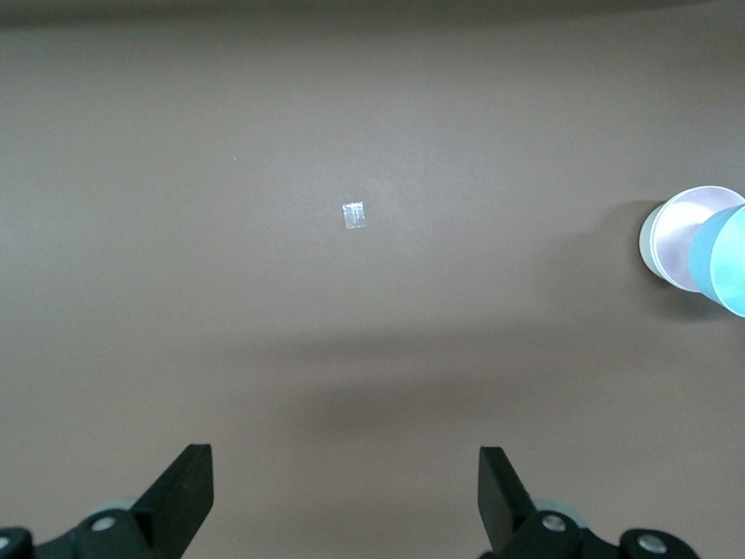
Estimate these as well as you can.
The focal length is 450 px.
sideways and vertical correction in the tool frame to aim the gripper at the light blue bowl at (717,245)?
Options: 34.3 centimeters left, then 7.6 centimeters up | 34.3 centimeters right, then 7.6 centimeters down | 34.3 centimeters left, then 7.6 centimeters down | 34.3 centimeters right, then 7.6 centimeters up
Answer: 34.3 centimeters right, then 7.6 centimeters up
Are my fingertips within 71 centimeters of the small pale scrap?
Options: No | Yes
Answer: Yes
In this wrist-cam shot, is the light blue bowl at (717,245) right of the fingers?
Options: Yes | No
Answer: Yes
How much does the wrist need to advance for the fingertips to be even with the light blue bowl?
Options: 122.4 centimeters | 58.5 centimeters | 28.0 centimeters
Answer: 28.0 centimeters
